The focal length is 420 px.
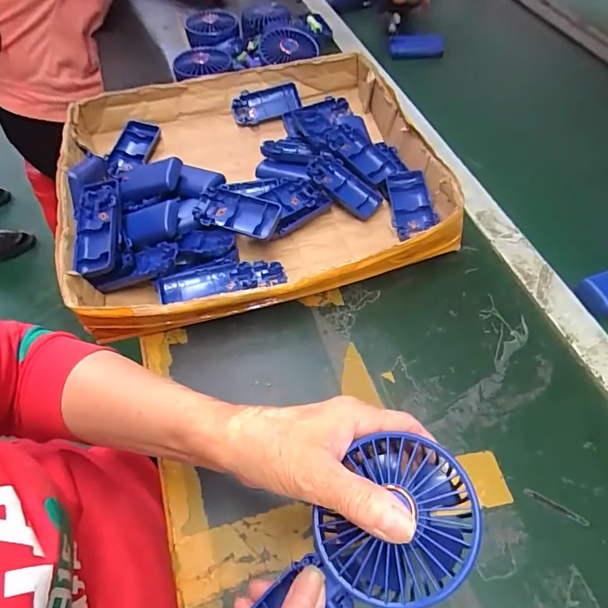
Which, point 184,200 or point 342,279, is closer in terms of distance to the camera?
point 342,279

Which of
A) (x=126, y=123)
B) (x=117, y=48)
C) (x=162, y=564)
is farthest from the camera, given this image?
(x=117, y=48)

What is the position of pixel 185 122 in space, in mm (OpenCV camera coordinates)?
(-160, -246, 626)

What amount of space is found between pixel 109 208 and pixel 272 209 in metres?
0.163

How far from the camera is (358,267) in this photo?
1.373 ft

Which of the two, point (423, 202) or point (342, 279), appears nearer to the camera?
point (342, 279)

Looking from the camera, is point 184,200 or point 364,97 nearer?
point 184,200

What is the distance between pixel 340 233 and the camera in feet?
1.657

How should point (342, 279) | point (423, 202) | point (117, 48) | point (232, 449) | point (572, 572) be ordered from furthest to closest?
point (117, 48), point (423, 202), point (342, 279), point (572, 572), point (232, 449)

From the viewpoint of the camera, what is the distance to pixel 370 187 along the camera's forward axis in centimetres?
52.9

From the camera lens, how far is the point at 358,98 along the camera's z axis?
0.646 m

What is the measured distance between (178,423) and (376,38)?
31.19 inches

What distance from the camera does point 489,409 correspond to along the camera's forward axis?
1.210 feet

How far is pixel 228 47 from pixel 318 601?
29.29 inches

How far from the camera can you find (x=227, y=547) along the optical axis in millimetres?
311

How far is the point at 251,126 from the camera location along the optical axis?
628 mm

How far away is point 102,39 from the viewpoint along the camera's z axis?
2.568 ft

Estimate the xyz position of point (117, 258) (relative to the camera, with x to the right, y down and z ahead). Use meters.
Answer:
(-0.190, -0.043, 0.453)

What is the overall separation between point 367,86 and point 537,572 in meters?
0.599

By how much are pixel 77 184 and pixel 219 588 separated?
417 millimetres

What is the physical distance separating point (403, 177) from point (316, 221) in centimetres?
11.6

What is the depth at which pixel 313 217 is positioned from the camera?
519mm

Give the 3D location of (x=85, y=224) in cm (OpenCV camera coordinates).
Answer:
(-22.6, -7.9, 46.6)
